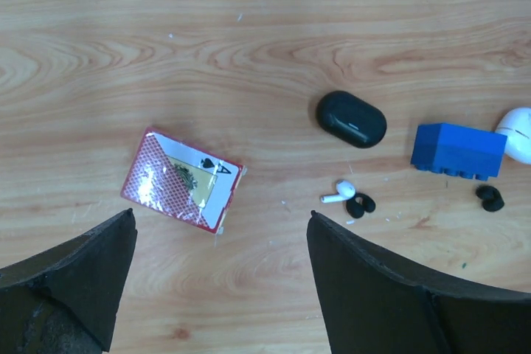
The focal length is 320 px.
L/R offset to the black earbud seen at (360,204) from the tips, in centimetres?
Approximately 13.0 centimetres to the right.

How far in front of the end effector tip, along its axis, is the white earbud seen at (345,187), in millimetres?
About 102 millimetres along the axis.

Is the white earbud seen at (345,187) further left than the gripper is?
no

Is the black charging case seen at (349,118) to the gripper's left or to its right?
Right, judging by the image.

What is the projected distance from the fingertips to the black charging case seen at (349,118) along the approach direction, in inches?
Still 5.4 inches.

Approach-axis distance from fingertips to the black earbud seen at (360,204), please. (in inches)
Roughly 3.6 inches.

